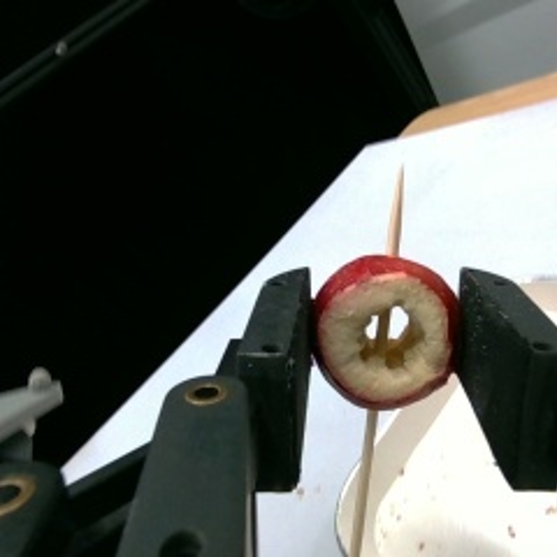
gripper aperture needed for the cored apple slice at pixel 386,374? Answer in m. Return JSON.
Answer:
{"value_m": 0.023}
